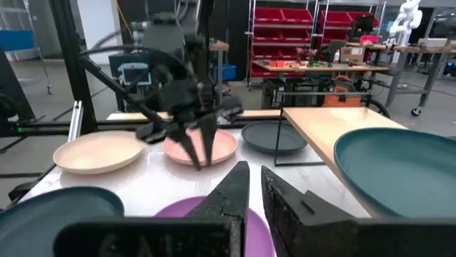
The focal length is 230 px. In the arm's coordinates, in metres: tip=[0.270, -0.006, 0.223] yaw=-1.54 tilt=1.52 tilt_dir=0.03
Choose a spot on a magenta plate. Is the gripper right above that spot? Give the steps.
Magenta plate: pixel (260, 246)
Where the gripper would land: below the image
Error right in the image ≈ 0.035 m
Error up in the image ≈ 0.144 m
Image right, in the arm's axes = (cos(yaw), sin(yaw)) = (cos(-1.54), sin(-1.54)) = (0.031, -1.000)
Image up, in the arm's axes = (-sin(yaw), cos(yaw)) = (1.000, 0.031)
Move = error right × image right + error up × image up = 0.035 × (0.031, -1.000) + 0.144 × (1.000, 0.031) = (0.145, -0.031) m
New position = tip + move = (0.270, -0.006) + (0.145, -0.031) = (0.415, -0.037) m
Distance to move = √(0.145² + (-0.031)²) = 0.148 m
Lined up (within 0.02 m)? 0.148 ≥ 0.02, so no
